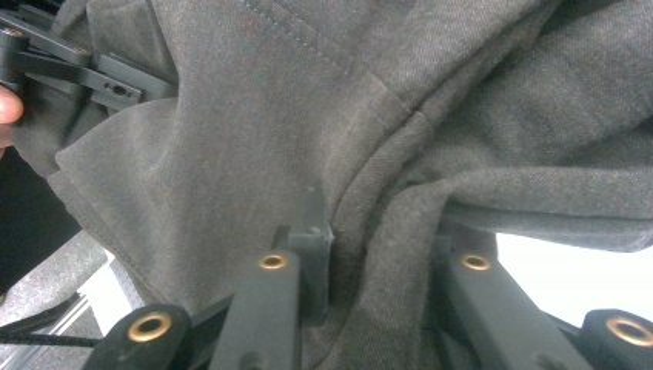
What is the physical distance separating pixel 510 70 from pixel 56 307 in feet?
4.787

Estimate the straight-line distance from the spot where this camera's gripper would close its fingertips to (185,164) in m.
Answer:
0.059

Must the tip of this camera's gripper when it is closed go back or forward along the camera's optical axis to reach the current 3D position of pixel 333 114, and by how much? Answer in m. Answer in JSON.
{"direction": "back", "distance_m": 0.023}

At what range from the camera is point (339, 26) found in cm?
8.7

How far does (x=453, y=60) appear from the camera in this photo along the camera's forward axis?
73 mm

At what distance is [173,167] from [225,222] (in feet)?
0.090

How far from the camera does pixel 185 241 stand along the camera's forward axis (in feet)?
0.396

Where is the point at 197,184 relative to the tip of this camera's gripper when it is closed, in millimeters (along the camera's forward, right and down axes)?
(3, -53, -7)

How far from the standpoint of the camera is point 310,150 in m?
0.095

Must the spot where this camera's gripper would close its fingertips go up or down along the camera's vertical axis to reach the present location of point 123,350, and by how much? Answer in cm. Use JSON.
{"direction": "down", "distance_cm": 1.9}

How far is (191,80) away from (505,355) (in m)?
0.113

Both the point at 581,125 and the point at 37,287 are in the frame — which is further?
the point at 37,287

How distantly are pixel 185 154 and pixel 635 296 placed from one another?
27.0 centimetres

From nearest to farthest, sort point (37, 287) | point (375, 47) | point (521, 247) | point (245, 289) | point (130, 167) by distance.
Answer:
point (245, 289) → point (375, 47) → point (130, 167) → point (521, 247) → point (37, 287)

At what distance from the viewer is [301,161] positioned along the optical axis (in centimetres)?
9.7

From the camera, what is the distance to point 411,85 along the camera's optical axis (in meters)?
0.075

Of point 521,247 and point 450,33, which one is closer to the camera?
point 450,33

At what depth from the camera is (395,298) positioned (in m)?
0.071

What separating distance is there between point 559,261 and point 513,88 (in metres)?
0.204

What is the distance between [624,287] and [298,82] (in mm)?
248

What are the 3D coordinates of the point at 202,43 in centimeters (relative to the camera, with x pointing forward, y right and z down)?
(10.8, -4.0, -4.6)

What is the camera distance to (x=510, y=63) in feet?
0.255

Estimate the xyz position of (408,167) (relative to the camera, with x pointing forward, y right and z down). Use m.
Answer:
(0.081, 0.020, -0.004)

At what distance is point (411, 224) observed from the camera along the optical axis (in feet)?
0.240

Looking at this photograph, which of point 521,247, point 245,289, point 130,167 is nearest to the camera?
point 245,289

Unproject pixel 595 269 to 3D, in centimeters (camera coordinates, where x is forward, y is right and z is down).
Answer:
(22.0, 17.8, 5.6)

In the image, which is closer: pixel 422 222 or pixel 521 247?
pixel 422 222
